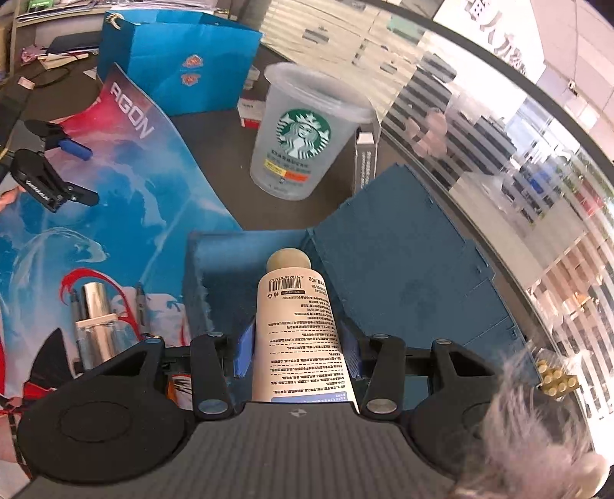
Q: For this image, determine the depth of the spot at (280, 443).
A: 45 millimeters
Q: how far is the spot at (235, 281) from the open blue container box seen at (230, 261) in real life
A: 39 millimeters
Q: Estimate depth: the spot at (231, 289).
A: 300 millimeters
